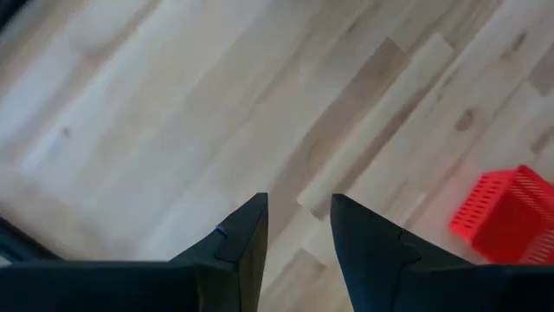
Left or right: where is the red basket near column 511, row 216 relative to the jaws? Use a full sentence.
To grasp the red basket near column 511, row 216, the jaws have to slide right.
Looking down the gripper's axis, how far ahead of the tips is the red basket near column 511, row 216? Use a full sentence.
Depth-wise, along the approach, the red basket near column 511, row 216 lies in front of the fingers by 18.8 cm.
